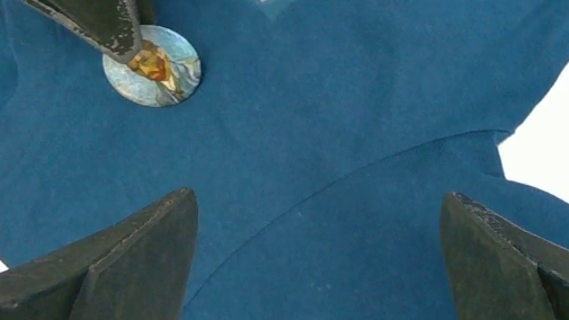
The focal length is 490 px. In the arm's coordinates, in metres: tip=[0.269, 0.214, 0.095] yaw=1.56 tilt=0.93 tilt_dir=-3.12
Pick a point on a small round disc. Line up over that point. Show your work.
Small round disc: at (166, 60)
Going straight down, the gripper lands at: (326, 192)
Error right in the picture: about -0.075 m
Error up in the picture: about 0.061 m
Picture right, in the arm's axes = (cos(yaw), sin(yaw)) = (cos(1.56), sin(1.56)) = (0.011, 1.000)
Picture up, in the arm's axes = (-sin(yaw), cos(yaw)) = (-1.000, 0.011)
Move = error right * picture right + error up * picture up = -0.075 * (0.011, 1.000) + 0.061 * (-1.000, 0.011) = (-0.062, -0.074) m
New position = tip + move = (0.269, 0.214) + (-0.062, -0.074) = (0.207, 0.140) m
Length of the move = sqrt((-0.062)^2 + (-0.074)^2) = 0.097 m
Already lined up (within 0.02 m)? 0.097 >= 0.02, so no
